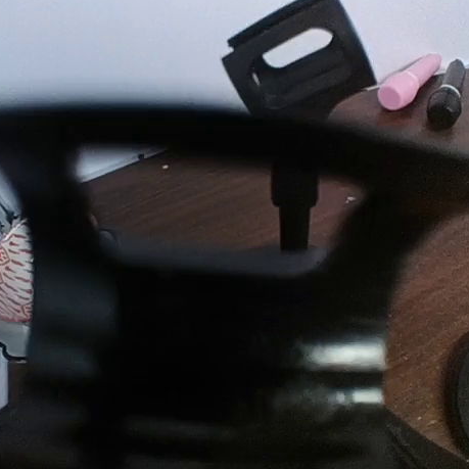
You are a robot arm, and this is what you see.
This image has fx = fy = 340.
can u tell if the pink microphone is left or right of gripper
Right.

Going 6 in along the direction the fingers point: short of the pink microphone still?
Yep.

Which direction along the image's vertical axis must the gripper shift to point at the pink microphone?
Up.

